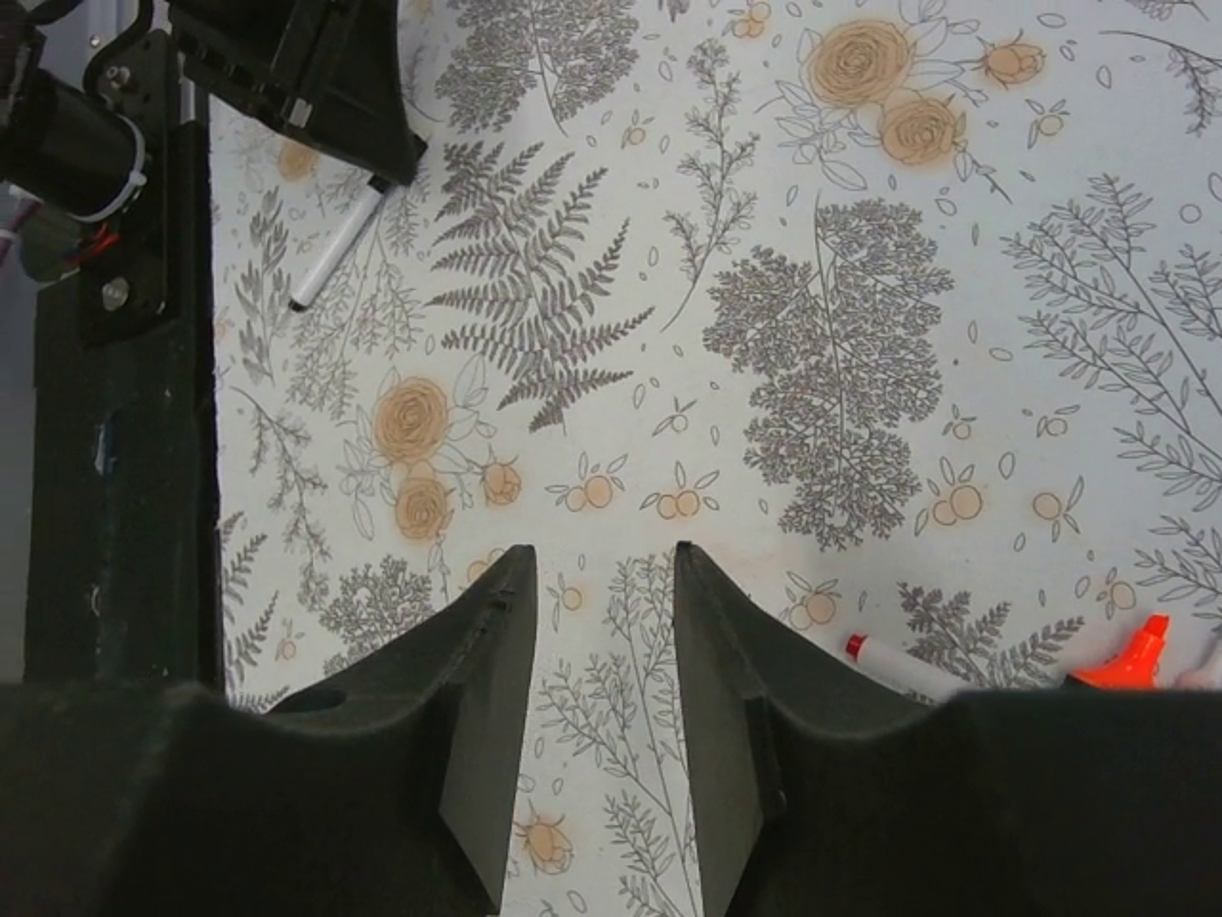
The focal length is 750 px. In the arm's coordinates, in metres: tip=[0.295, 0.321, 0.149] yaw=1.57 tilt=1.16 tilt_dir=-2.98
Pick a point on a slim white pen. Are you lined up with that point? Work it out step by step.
Slim white pen: at (363, 211)
Where the gripper would land if lowered straight down: (733, 609)
Offset right in the image ≈ -0.173 m
Offset up in the image ≈ 0.194 m
Image right, in the arm's axes = (cos(yaw), sin(yaw)) = (cos(1.57), sin(1.57)) = (0.001, 1.000)
Image up, in the arm's axes = (-sin(yaw), cos(yaw)) = (-1.000, 0.001)
Move = offset right × image right + offset up × image up = -0.173 × (0.001, 1.000) + 0.194 × (-1.000, 0.001) = (-0.194, -0.173) m
Target = tip + move = (0.295, 0.321) + (-0.194, -0.173) = (0.101, 0.148) m
Distance to move = √((-0.194)² + (-0.173)²) = 0.260 m
Lined up (within 0.02 m)? 0.260 ≥ 0.02, so no
